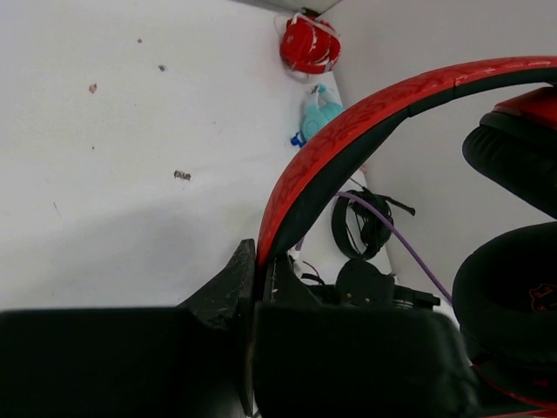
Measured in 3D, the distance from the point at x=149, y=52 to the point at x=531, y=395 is 57 centimetres.
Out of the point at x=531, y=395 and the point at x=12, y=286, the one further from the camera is the point at x=12, y=286.
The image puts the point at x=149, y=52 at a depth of 50 centimetres.
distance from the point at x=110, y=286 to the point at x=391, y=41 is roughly 80 centimetres
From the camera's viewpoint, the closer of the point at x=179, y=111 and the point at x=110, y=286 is the point at x=110, y=286.
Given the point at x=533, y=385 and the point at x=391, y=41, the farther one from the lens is the point at x=391, y=41.
